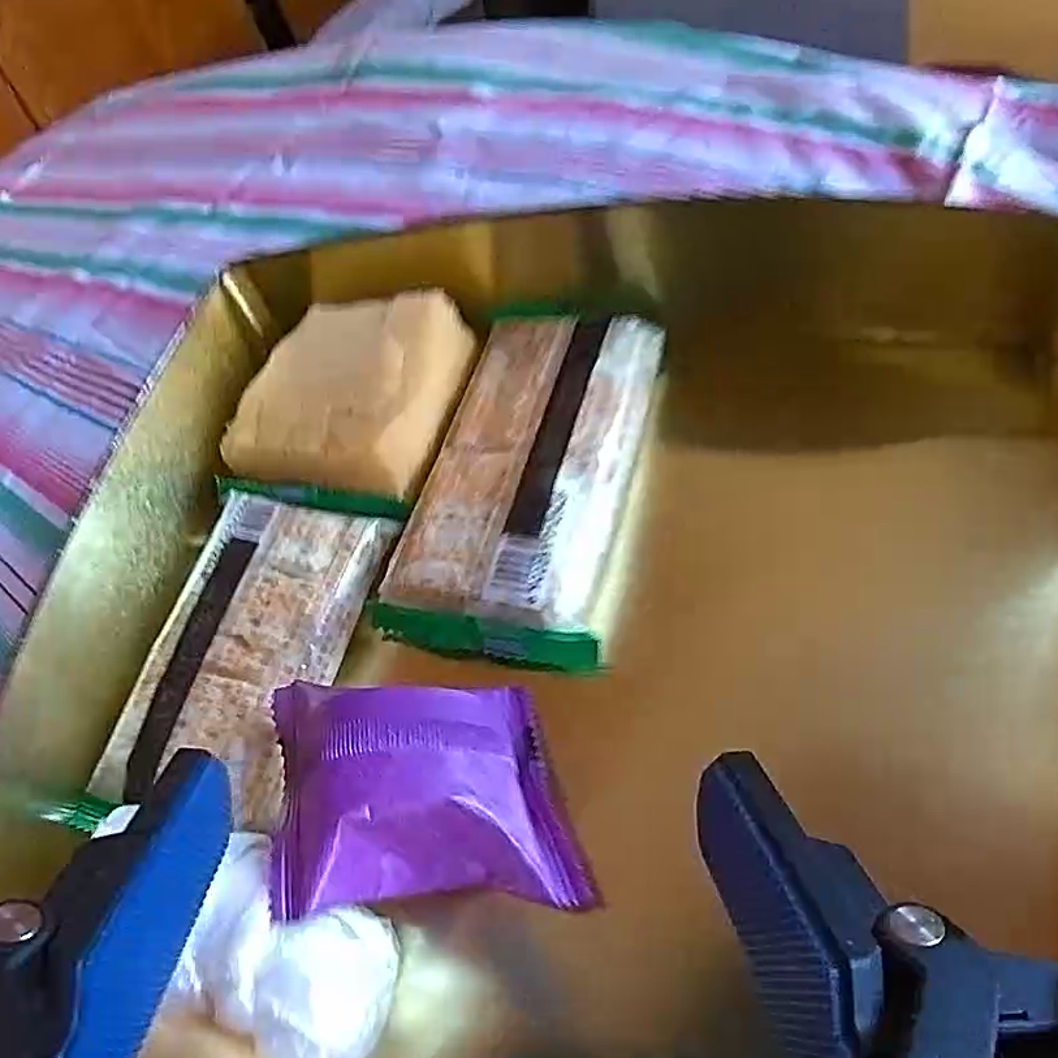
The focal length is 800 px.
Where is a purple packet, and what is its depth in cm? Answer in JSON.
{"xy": [411, 789], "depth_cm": 14.7}
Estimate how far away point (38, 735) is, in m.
0.177
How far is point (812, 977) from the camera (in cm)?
6.8
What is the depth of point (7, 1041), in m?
0.054
